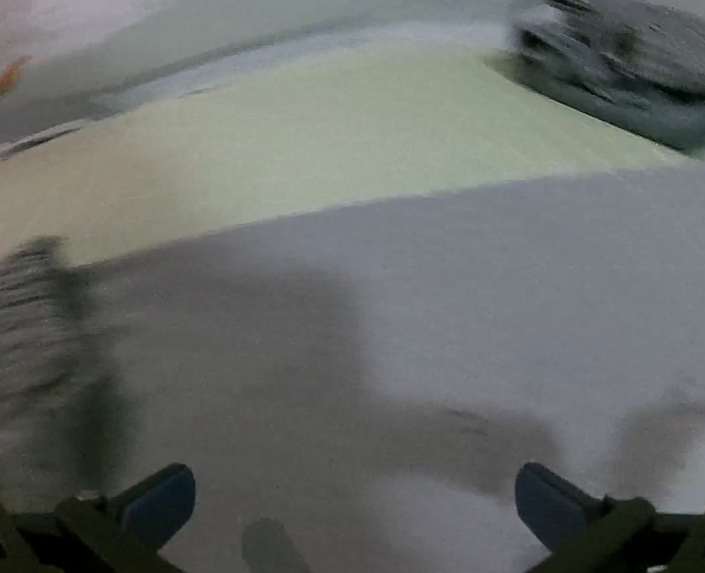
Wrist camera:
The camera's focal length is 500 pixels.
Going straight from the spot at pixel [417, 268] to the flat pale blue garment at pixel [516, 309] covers 59 millimetres.
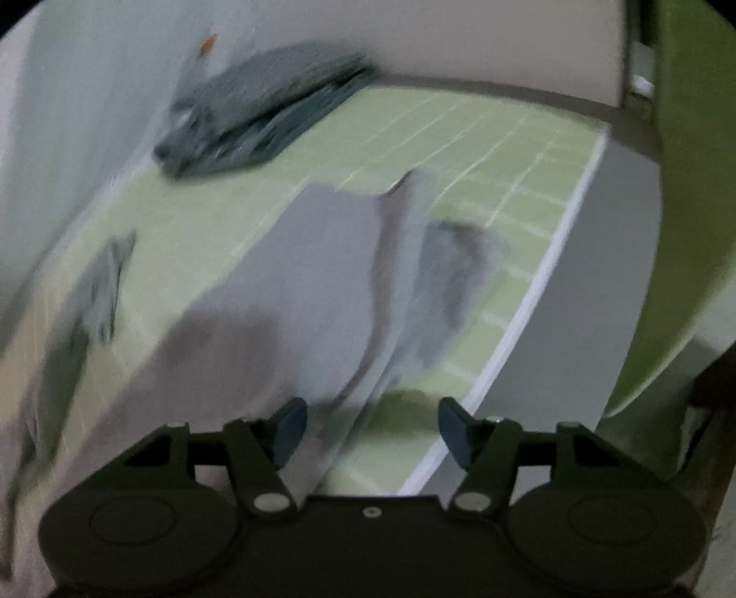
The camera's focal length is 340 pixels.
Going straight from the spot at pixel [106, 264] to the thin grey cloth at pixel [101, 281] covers 25 millimetres.
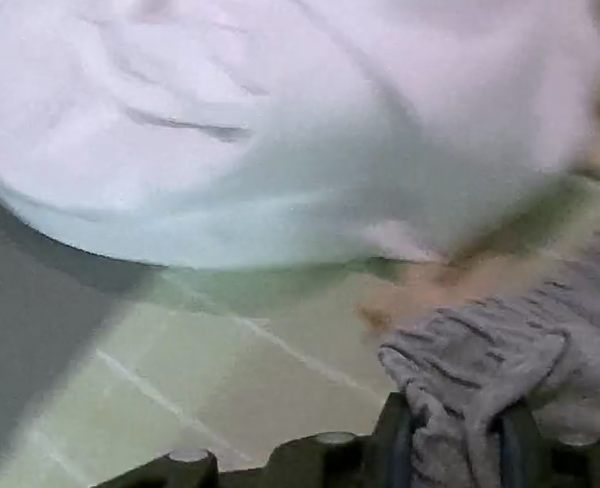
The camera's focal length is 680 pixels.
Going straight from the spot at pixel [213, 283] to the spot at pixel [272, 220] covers 44 millimetres.
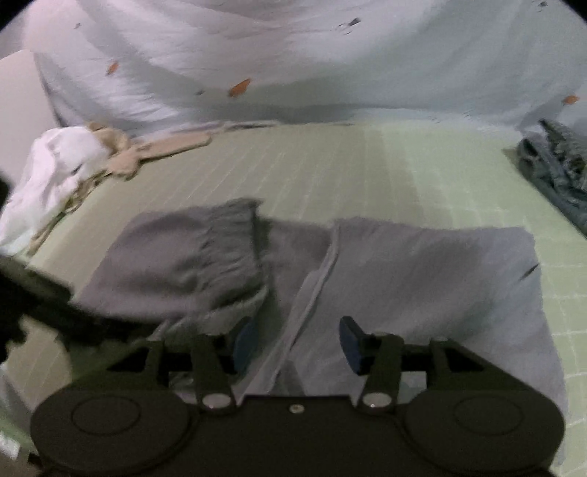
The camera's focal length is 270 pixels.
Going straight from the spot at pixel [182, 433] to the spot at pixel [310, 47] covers 612 millimetres.
